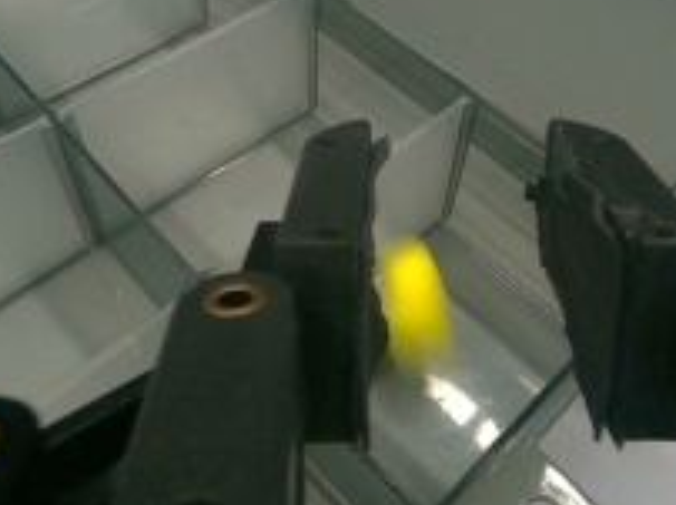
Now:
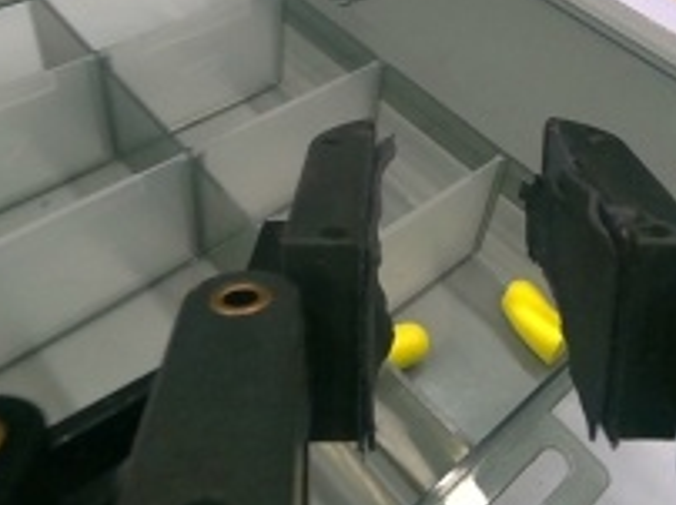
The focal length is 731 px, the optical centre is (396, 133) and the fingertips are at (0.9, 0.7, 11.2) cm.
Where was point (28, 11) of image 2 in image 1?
out of view
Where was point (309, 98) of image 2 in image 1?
[227, 31]
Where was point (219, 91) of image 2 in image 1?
[127, 35]
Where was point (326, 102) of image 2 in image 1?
[249, 35]
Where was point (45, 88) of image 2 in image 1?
out of view
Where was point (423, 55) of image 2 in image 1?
out of view
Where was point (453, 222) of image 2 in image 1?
[416, 182]
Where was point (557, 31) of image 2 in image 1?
out of view
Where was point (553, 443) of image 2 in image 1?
[544, 493]
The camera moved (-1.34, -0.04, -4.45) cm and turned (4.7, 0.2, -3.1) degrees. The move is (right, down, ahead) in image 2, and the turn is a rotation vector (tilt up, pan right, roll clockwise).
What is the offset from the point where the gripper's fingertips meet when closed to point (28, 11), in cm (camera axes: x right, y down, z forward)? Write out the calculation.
Same point in image 1: out of view, so can't triangulate
Depth by eye: about 23.1 cm
Right of the camera = (x - centre x) * depth / focal length = (28 - 396) * 23.1 / 731 = -11.6 cm
Down from the camera = (y - centre y) * depth / focal length = (11 - 133) * 23.1 / 731 = -3.9 cm
Offset = (right, down, depth) - fingertips = (-11.6, -3.9, 23.1) - (0.9, 0.7, 11.2) = (-12.5, -4.6, 11.9) cm
Between the fingers? no
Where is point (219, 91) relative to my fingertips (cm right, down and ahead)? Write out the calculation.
Same point in image 1: (127, 35)
Lens distortion: small
With the camera's turn undone = (127, 35) rotated by (-4.7, -0.2, 3.1) degrees = (130, 81)
Shift in x = 130 - 219 = -89 px
Pixels from centre = 130 - 396 = -266 px
Depth = (focal length * move right - pixels from centre * move ahead) / shift = (731 * (-1.34) - (-266) * (-4.45)) / (-89) = (-979.54 - 1183.7) / (-89) = -2163.24 / (-89) = 24.3 cm
Right of the camera = (x - centre x) * depth / focal length = (219 - 396) * 24.3 / 731 = -5.9 cm
Down from the camera = (y - centre y) * depth / focal length = (91 - 133) * 24.3 / 731 = -1.4 cm
Offset = (right, down, depth) - fingertips = (-5.9, -1.4, 24.3) - (0.9, 0.7, 11.2) = (-6.8, -2.1, 13.1) cm
Between the fingers? no
